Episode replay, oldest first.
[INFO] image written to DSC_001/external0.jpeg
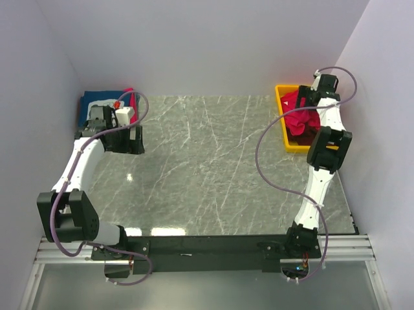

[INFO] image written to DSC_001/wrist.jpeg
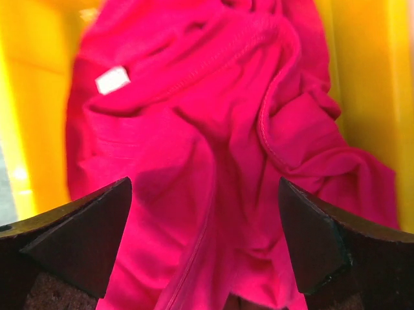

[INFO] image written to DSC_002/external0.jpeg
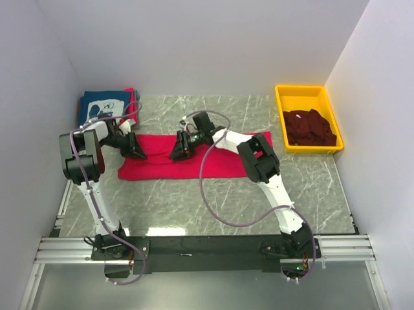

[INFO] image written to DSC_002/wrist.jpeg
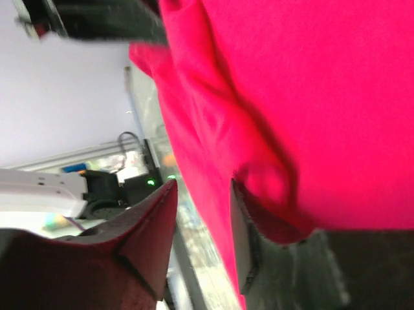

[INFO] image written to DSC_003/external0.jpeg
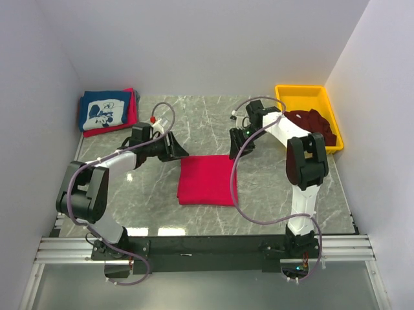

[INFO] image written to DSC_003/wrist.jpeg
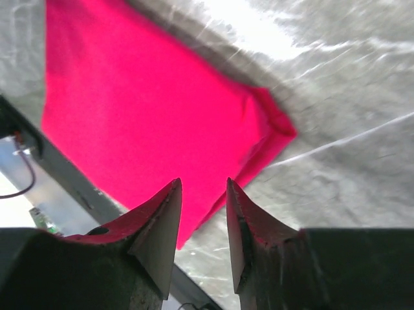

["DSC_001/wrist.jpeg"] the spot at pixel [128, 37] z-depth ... 18.3cm
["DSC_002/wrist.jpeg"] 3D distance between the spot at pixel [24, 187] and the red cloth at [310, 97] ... 42.5cm
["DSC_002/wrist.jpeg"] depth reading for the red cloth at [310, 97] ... 9.3cm
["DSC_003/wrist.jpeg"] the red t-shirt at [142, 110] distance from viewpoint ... 20.1cm
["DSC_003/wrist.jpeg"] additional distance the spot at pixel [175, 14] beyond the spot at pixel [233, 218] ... 6.7cm
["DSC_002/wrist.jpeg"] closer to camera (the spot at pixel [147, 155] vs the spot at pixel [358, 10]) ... the spot at pixel [358, 10]
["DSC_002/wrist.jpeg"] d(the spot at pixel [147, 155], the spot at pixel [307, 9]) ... 47.3cm
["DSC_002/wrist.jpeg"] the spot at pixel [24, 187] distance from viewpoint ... 37.1cm
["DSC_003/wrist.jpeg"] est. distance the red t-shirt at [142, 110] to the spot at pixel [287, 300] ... 18.4cm
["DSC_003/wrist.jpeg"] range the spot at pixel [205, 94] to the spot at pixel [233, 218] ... 8.5cm
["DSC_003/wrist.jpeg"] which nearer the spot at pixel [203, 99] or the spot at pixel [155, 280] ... the spot at pixel [155, 280]
